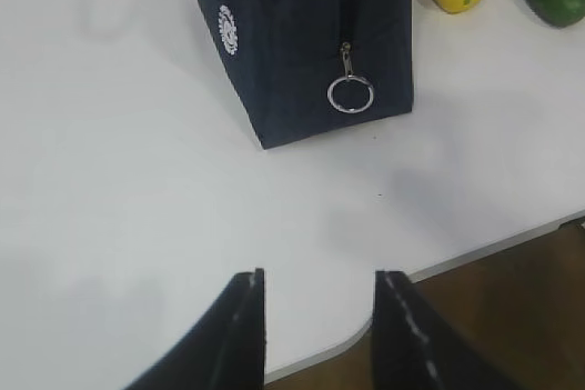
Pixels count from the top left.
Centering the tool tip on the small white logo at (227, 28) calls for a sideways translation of 7 centimeters left.
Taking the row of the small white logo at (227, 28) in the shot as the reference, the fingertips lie below it.
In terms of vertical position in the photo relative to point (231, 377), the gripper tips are further up.
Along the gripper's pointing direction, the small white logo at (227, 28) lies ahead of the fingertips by 34 centimeters.
